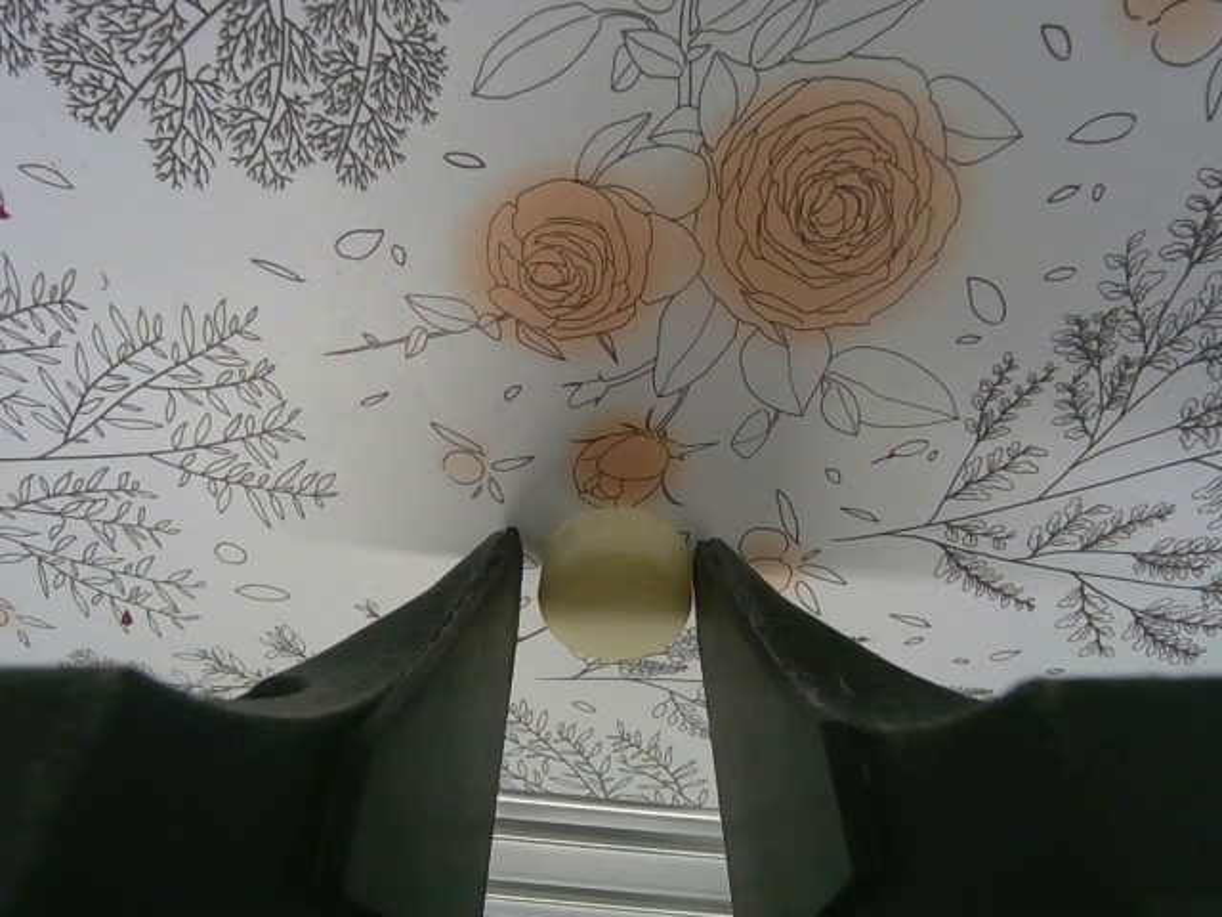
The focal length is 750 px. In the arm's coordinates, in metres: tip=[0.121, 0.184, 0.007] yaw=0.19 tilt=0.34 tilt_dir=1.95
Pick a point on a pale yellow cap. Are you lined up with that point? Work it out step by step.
Pale yellow cap: at (615, 583)
Going straight down, the gripper lands at: (605, 552)
Gap right in the picture ≈ 0.002 m
Gap up in the picture ≈ 0.002 m
Picture right, in the arm's axes = (cos(yaw), sin(yaw)) = (cos(0.19), sin(0.19)) = (0.982, 0.189)
Picture up, in the arm's axes = (-sin(yaw), cos(yaw)) = (-0.189, 0.982)
Move = gap right × picture right + gap up × picture up = 0.002 × (0.982, 0.189) + 0.002 × (-0.189, 0.982) = (0.002, 0.002) m
Target = tip + move = (0.121, 0.184) + (0.002, 0.002) = (0.123, 0.186) m
Length of the move = √(0.002² + 0.002²) = 0.003 m
Lined up (within 0.02 m)? 0.003 < 0.02, so yes
